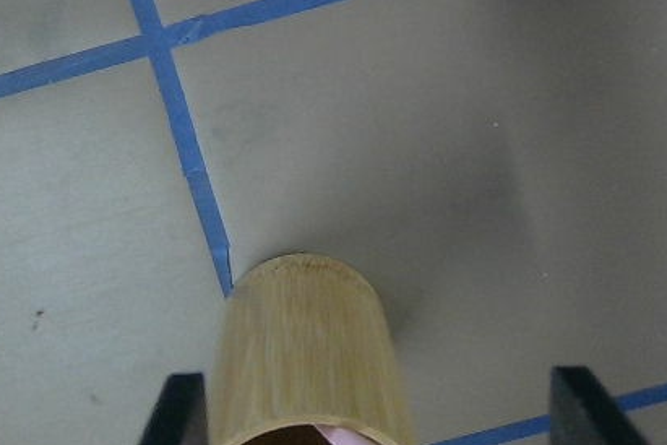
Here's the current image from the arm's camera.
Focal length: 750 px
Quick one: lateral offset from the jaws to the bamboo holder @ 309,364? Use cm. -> 1.6 cm left
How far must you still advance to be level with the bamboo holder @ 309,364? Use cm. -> 10.2 cm
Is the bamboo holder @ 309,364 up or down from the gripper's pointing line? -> down
